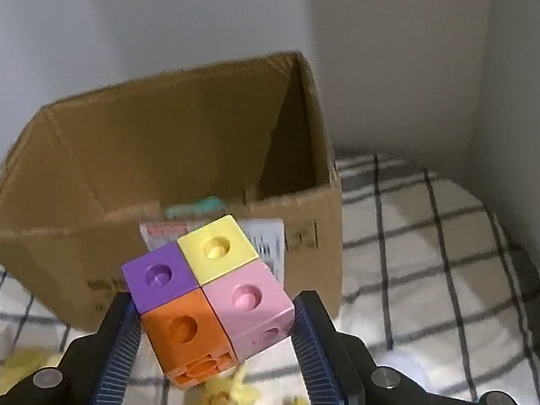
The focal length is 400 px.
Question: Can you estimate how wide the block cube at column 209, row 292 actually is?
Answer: approx. 41 mm

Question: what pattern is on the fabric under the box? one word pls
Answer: Checked

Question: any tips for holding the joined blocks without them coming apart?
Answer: Grip gently, don't twist

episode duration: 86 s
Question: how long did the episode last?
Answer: The episode lasted 86 s.

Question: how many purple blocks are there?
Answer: There is one purple block.

